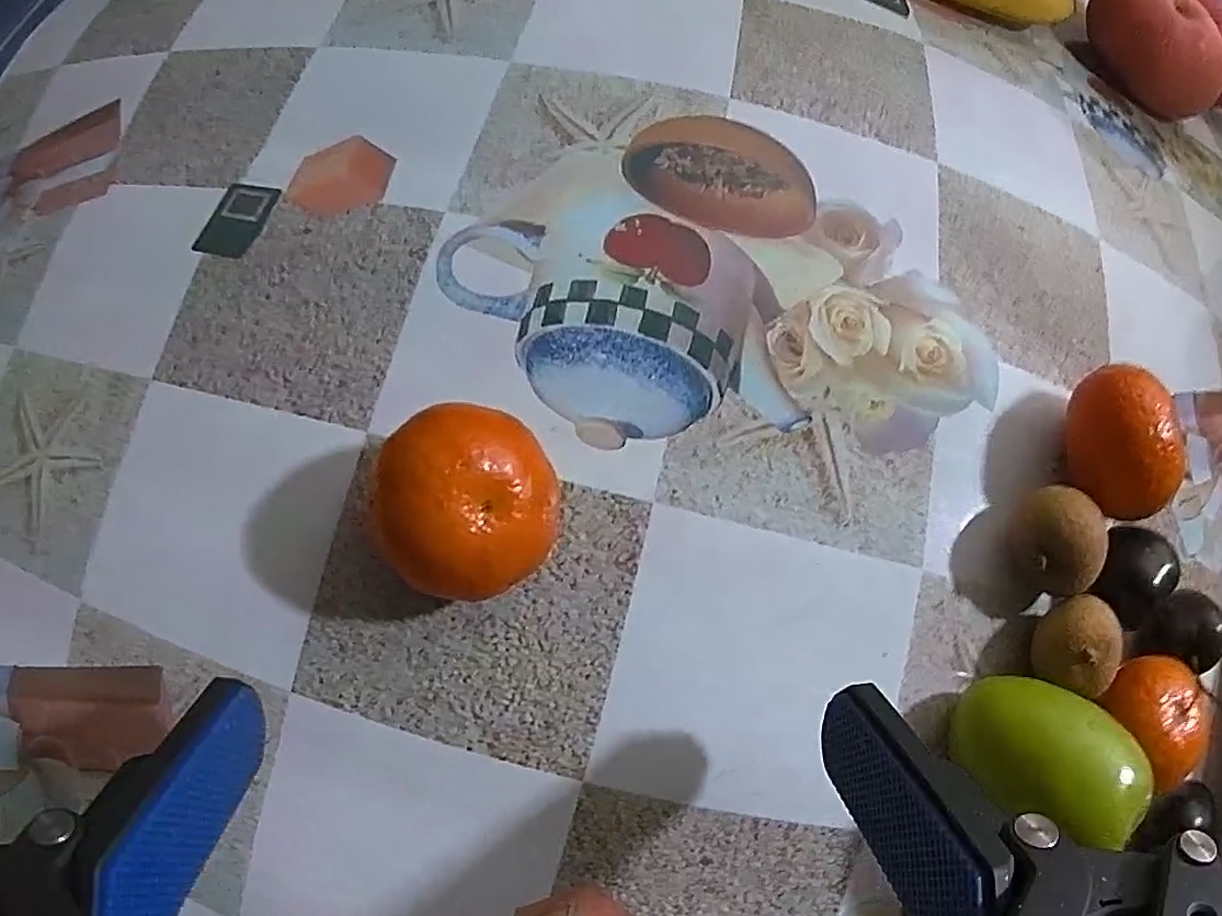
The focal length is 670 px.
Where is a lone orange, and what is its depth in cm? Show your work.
Pixel: (467, 516)
Edge pixels: (465, 402), (465, 600)
Size in the image = 600 - 402 = 198 px
Actual size ≈ 3.6 cm
Depth = focal length × actual size / size in the image = 670 × 3.6 / 198 = 12.2 cm
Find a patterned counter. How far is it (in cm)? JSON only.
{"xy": [637, 78], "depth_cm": 17.2}
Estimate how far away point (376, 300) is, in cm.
16.0
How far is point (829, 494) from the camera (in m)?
0.144
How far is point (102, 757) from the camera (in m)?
0.135
